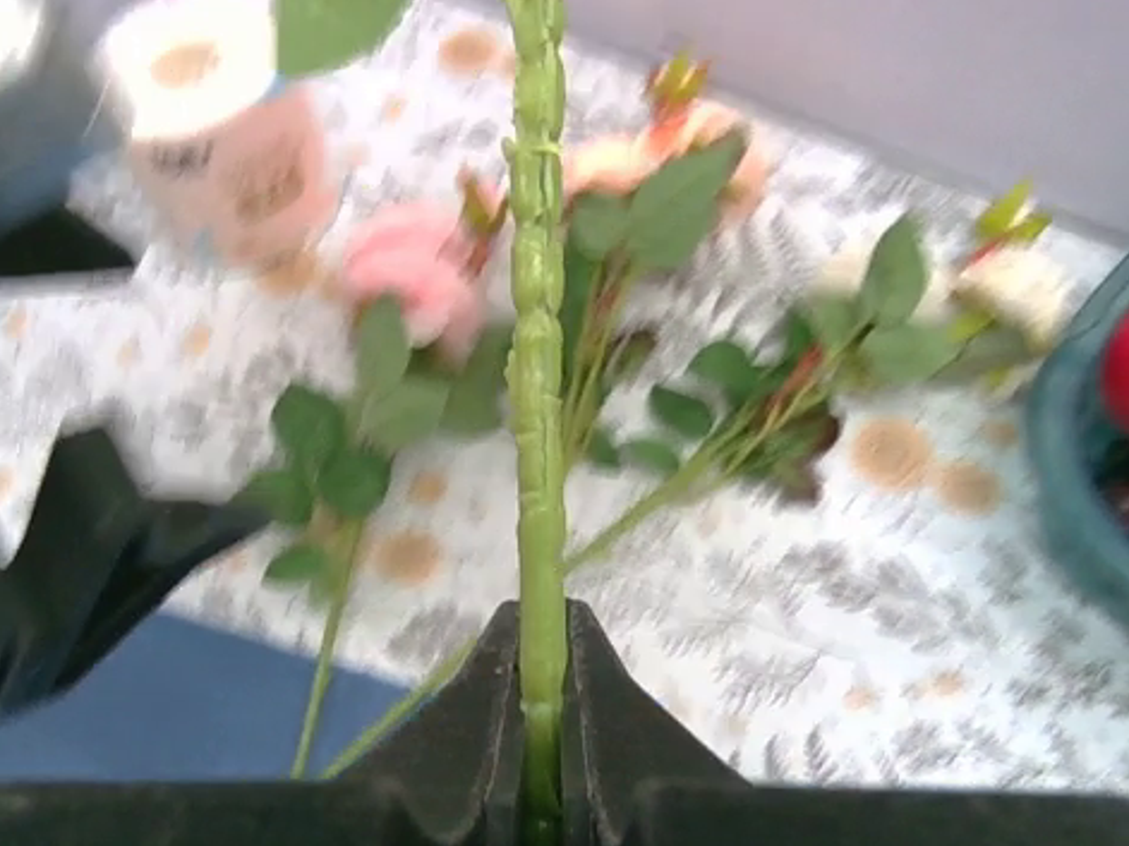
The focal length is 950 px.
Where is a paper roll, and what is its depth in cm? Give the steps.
Pixel: (226, 144)
Edges: (129, 165), (309, 97)
Apparent size = √((309 - 129)² + (165 - 97)²) = 192 px
Real size ≈ 9.9 cm
Depth = focal length · real size / apparent size = 950 · 9.9 / 192 = 49.0 cm
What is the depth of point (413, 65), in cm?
62.3
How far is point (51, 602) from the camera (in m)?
0.182
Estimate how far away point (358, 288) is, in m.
0.468
